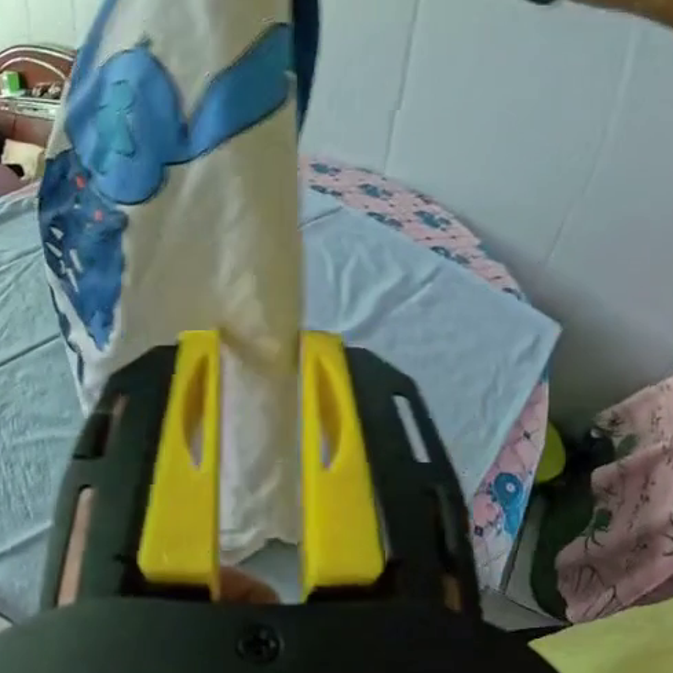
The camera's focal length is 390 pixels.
[request] What's the extra depth of the surface at (547, 291) beyond the surface at (3, 574), in mm?
[reply] The front-to-back separation from the surface at (3, 574) back to the surface at (547, 291) is 1004 mm.
[request] The surface at (372, 282) is how far from the camera, in mm?
[reply] Measured from the camera, the surface at (372, 282) is 787 mm away.
[request] In three-dimensional space, how far apart are the surface at (497, 454) and the surface at (372, 282), in mm?
[reply] The estimated distance from the surface at (372, 282) to the surface at (497, 454) is 406 mm.
[request] 100 mm — is the surface at (424, 556) closer than that to the camera?
[reply] Yes.
[request] What depth would a depth sensor at the camera report for the surface at (405, 175), in mm?
[reply] The distance between the lens and the surface at (405, 175) is 1291 mm.
[request] At what distance from the camera does the surface at (529, 467) appear, in mm?
[reply] The distance from the camera to the surface at (529, 467) is 537 mm.
[request] Find the depth of the surface at (497, 454). In mm, please.
[reply] Measured from the camera, the surface at (497, 454) is 542 mm away.
